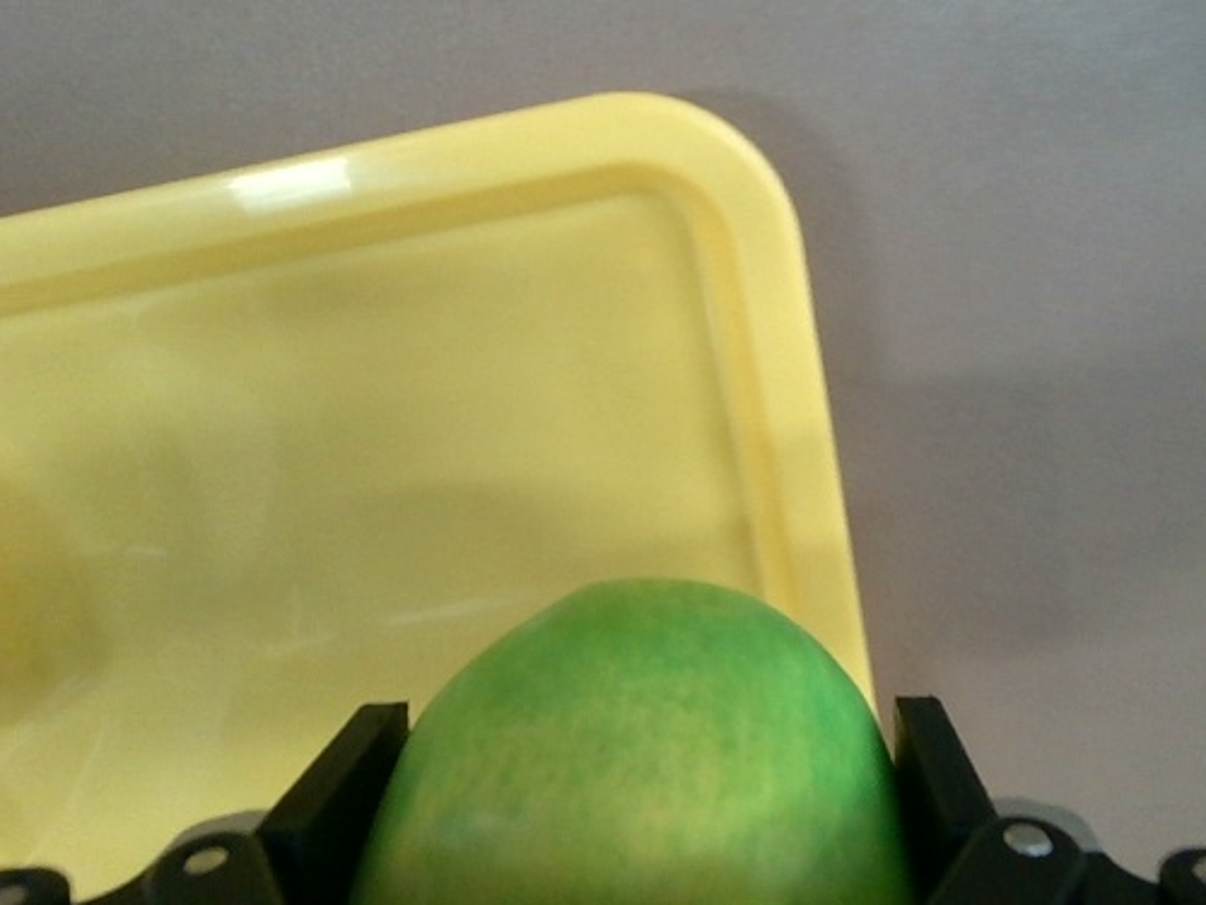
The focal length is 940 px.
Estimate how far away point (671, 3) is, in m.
0.211
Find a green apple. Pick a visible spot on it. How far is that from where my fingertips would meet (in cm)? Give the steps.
Where the fingertips would meet: at (651, 725), depth ≈ 16.4 cm
Green apple: at (650, 778), depth ≈ 10.3 cm
Forward = object depth - fingertip depth = 10.3 - 16.4 = -6.1 cm
Right of the fingertips ≈ 0.4 cm
Down from the fingertips ≈ -1.6 cm
Total distance = sqrt(forward^2 + right^2 + down^2) = sqrt((-6.1)^2 + 0.4^2 + (-1.6)^2) = 6.3 cm
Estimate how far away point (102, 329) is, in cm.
23.1
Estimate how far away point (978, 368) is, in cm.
23.6
